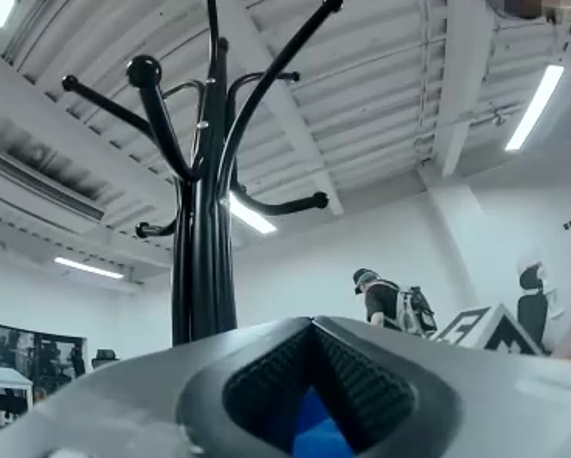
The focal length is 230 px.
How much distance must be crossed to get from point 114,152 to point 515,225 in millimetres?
4836

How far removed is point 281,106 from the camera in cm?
161.5

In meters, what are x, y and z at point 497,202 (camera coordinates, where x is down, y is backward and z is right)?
(-0.294, -2.482, 2.901)

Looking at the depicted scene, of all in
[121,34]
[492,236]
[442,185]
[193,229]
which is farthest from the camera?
[442,185]

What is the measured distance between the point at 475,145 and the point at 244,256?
4028 millimetres

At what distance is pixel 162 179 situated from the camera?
2.56 m

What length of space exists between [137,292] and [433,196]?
5.89 meters

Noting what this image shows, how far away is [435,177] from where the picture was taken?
111.27 inches

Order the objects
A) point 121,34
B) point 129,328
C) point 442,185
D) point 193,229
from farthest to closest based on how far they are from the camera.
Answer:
1. point 129,328
2. point 442,185
3. point 121,34
4. point 193,229

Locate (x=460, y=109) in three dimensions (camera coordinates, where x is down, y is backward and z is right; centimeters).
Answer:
(-111.4, -169.8, 165.7)

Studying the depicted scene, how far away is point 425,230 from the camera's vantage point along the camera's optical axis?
2.86 metres

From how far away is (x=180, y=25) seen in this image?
3.796 ft

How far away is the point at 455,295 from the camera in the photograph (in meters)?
2.50

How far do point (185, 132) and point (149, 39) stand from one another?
0.91 m

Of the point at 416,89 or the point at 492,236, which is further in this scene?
the point at 492,236

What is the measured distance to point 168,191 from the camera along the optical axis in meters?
2.64

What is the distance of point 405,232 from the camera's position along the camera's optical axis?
2.97 metres

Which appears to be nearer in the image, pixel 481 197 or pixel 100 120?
pixel 100 120

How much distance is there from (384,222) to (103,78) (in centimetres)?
349.0

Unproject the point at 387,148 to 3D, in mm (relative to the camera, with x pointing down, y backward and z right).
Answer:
(-959, -2537, 1217)

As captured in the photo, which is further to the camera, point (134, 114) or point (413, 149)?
point (413, 149)

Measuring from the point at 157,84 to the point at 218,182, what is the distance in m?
0.11

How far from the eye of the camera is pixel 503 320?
11.4cm
